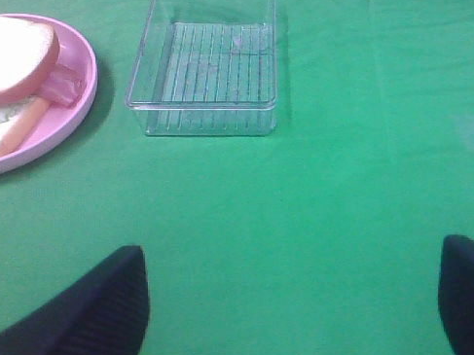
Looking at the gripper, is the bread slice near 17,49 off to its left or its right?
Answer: I'm going with left.
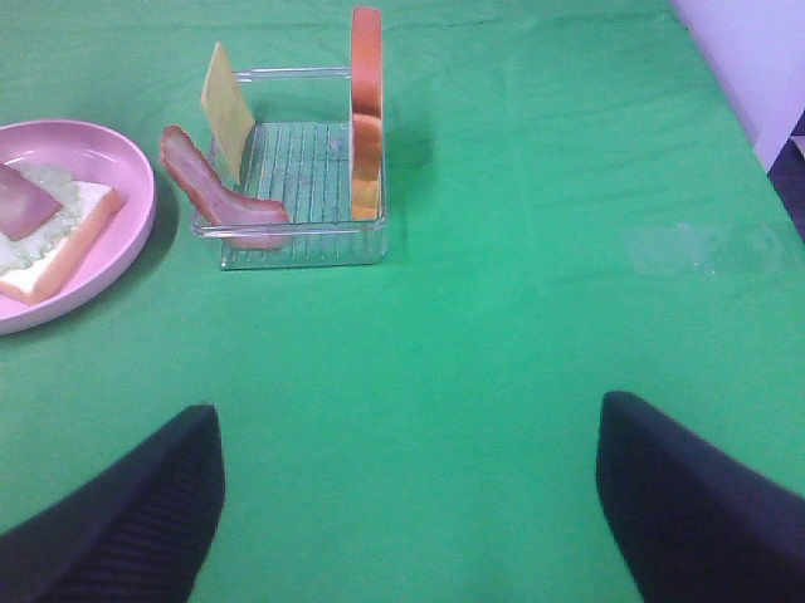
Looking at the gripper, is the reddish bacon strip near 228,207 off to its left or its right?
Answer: I'm going with left.
